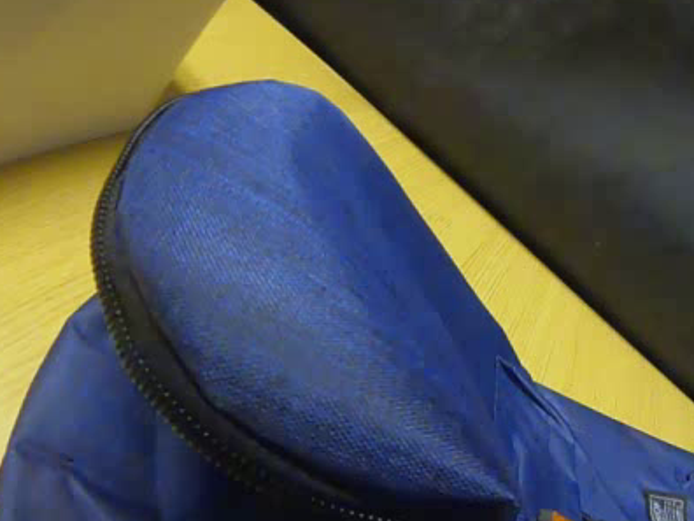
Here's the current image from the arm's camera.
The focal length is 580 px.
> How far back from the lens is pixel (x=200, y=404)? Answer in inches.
4.1 in
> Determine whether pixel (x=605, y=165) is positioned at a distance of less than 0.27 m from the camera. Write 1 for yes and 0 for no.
0
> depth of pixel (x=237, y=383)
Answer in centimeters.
10.7 cm
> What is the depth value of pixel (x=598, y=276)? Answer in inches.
21.3 in
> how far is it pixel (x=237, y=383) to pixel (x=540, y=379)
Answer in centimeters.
35.2 cm
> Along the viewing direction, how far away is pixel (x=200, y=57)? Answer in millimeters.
461 mm
